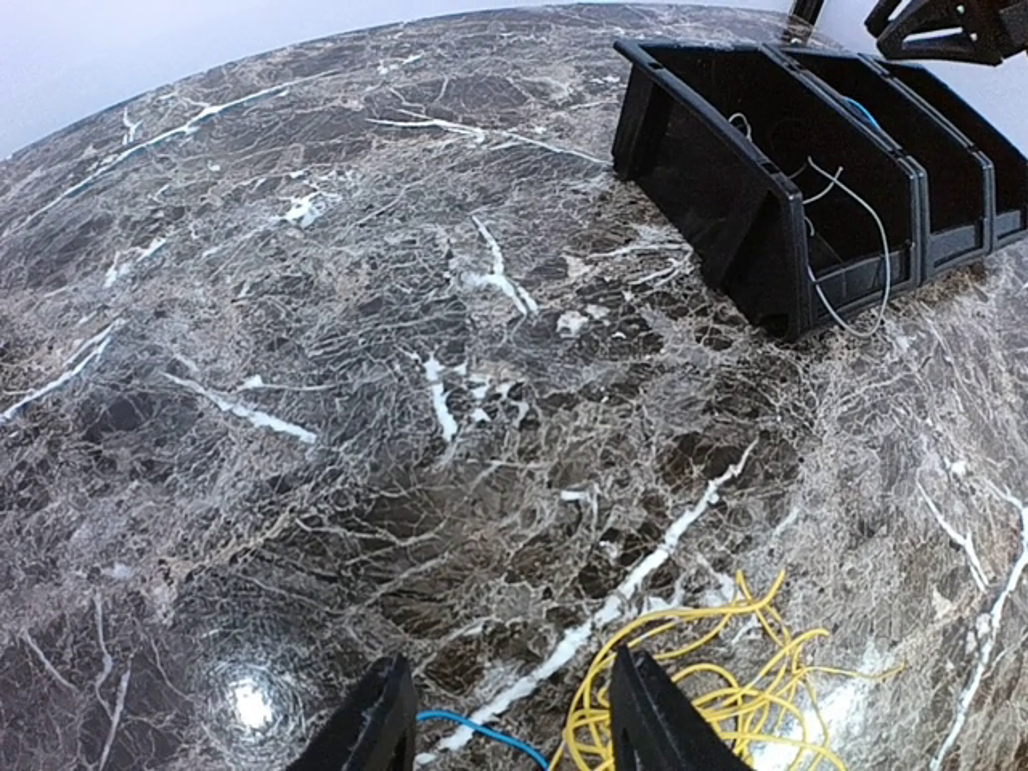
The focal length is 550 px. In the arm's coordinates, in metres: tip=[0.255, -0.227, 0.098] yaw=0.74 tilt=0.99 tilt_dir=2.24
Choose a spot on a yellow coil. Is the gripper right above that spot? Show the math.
Yellow coil: at (750, 713)
Spot straight below the gripper: (486, 690)
Error right in the picture ≈ 0.096 m
Error up in the picture ≈ -0.017 m
Picture right, in the arm's axes = (cos(yaw), sin(yaw)) = (cos(0.74), sin(0.74)) = (0.738, 0.674)
Picture up, in the arm's axes = (-sin(yaw), cos(yaw)) = (-0.674, 0.738)
Move = error right · picture right + error up · picture up = 0.096 · (0.738, 0.674) + (-0.017) · (-0.674, 0.738) = (0.082, 0.052) m
New position = tip + move = (0.255, -0.227) + (0.082, 0.052) = (0.337, -0.175) m
Length of the move = √(0.082² + 0.052²) = 0.097 m
Lined up (within 0.02 m)? 0.097 ≥ 0.02, so no
